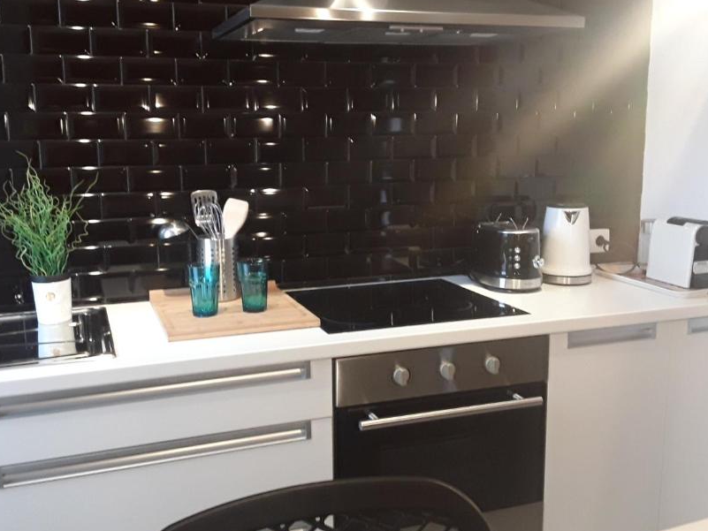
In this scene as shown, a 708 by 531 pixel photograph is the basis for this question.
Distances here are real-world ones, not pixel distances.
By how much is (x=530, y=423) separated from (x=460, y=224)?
78 cm

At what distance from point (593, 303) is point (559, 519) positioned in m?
0.62

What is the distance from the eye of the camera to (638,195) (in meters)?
2.77

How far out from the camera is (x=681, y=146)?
259 cm

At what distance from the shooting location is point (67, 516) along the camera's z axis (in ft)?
5.44

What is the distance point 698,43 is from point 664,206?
0.56 metres

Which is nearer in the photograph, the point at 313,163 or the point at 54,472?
the point at 54,472

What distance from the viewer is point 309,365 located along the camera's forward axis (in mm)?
1810

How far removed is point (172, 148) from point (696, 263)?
1601 mm

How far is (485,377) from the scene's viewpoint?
1966 mm

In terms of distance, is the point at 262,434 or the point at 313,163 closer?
the point at 262,434

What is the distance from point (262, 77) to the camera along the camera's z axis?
2247mm

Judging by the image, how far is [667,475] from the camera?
7.42 feet

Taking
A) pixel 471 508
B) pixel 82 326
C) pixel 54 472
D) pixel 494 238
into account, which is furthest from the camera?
pixel 494 238

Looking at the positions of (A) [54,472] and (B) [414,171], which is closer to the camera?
(A) [54,472]

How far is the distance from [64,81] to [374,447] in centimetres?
130

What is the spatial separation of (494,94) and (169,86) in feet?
3.54

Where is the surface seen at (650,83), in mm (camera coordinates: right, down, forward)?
(1064, -655, 2711)

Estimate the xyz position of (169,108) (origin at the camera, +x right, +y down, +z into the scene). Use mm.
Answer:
(-541, -460, 2162)

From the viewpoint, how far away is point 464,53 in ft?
8.08

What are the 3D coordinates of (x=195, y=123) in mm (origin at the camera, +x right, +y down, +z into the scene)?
(-471, -423, 2201)

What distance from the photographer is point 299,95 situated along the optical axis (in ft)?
7.55

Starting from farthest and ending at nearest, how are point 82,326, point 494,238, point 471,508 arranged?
point 494,238 → point 82,326 → point 471,508
